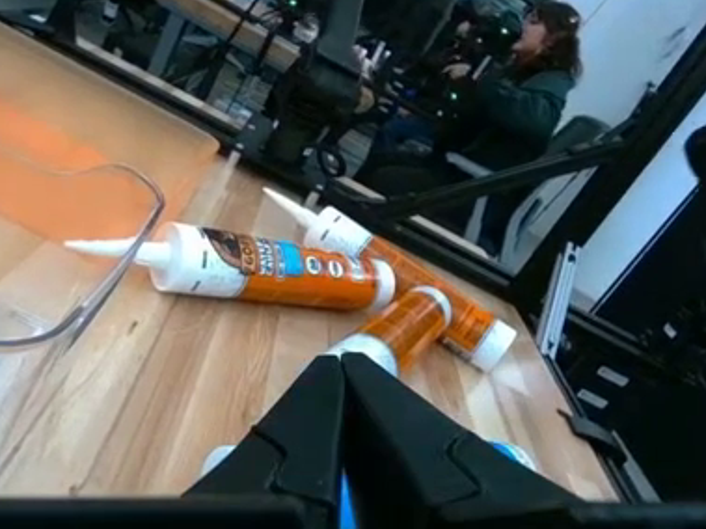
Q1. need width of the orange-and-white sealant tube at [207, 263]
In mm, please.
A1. Roughly 48 millimetres

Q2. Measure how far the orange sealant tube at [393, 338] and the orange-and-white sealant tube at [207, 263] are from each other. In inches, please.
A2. Roughly 6.1 inches

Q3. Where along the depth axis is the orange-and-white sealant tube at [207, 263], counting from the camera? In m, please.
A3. Roughly 0.425 metres

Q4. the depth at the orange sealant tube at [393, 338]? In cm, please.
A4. Roughly 46.4 centimetres

